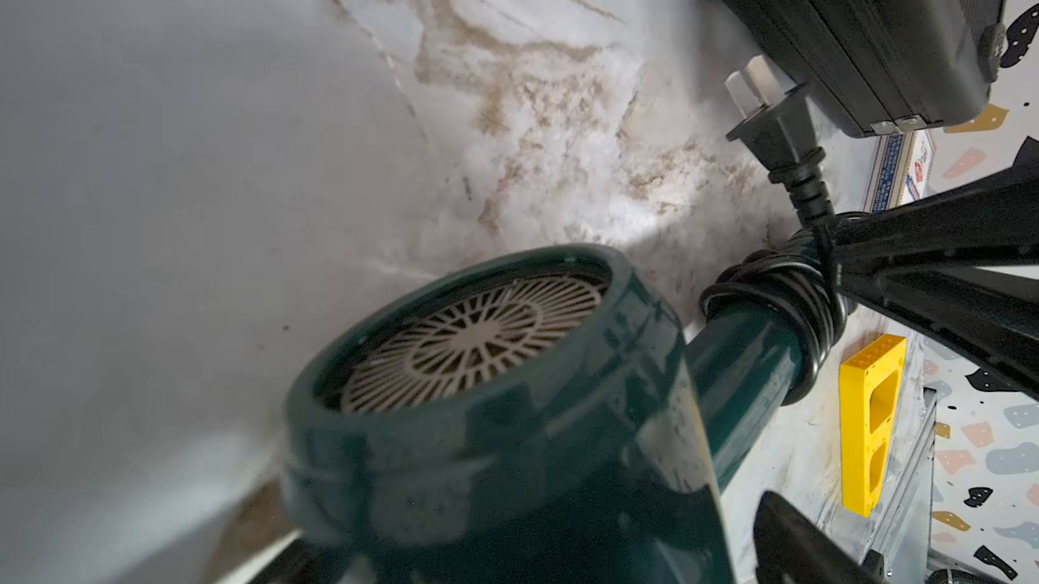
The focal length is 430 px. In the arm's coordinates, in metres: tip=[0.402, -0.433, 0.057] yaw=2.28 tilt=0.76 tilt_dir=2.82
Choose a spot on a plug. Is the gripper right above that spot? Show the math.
Plug: at (774, 123)
Where the gripper would land: (488, 458)
Offset right in the image ~ 0.085 m
Offset up in the image ~ 0.091 m
Image right, in the arm's axes = (cos(yaw), sin(yaw)) = (cos(2.28), sin(2.28)) = (-0.651, 0.759)
Image up, in the arm's axes = (-sin(yaw), cos(yaw)) = (-0.759, -0.651)
Move = offset right * image right + offset up * image up = 0.085 * (-0.651, 0.759) + 0.091 * (-0.759, -0.651) = (-0.124, 0.005) m
New position = tip + move = (0.402, -0.433) + (-0.124, 0.005) = (0.278, -0.428) m
Length of the move = sqrt((-0.124)**2 + 0.005**2) = 0.124 m
Lined up (within 0.02 m)? 0.124 >= 0.02, so no
